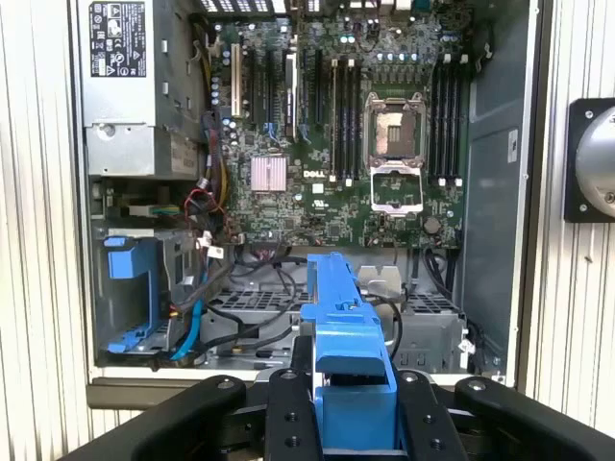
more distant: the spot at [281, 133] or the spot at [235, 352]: The spot at [281, 133].
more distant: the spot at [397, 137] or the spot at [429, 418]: The spot at [397, 137].
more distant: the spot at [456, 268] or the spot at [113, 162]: The spot at [456, 268].
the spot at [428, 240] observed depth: 49.9 centimetres.
